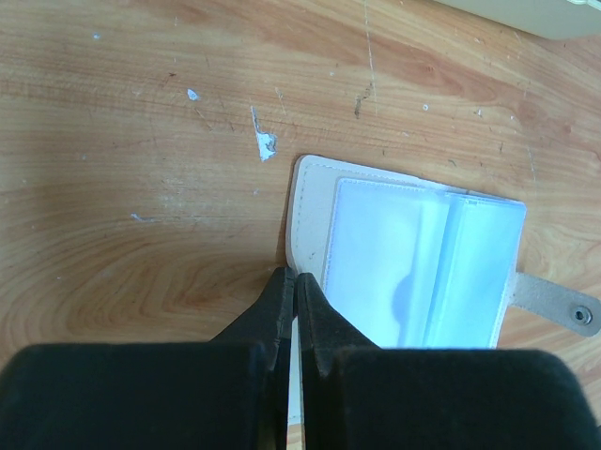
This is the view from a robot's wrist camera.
Which lies at a shorter distance from the camera: point (411, 85) or point (8, 164)? point (8, 164)
Is point (90, 20) less than 3 inches from the camera? Return a boolean. false
What's the camera's distance to point (340, 295)? 7 inches
Quick one: depth of point (255, 311)? 4 inches
Is point (458, 290) or point (62, 112) the nearer one? point (62, 112)
what is distance between point (458, 290) and point (62, 112) 7 inches
